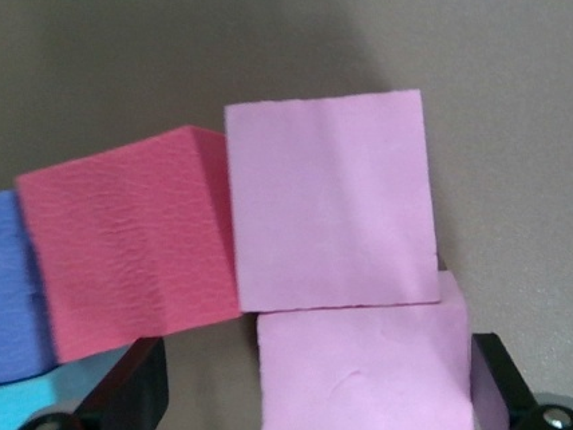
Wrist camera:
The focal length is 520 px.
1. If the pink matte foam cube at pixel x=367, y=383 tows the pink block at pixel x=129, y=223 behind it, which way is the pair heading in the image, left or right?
right
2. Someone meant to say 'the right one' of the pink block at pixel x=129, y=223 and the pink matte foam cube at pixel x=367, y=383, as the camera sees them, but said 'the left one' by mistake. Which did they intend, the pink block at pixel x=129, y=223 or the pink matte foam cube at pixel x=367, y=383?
the pink matte foam cube
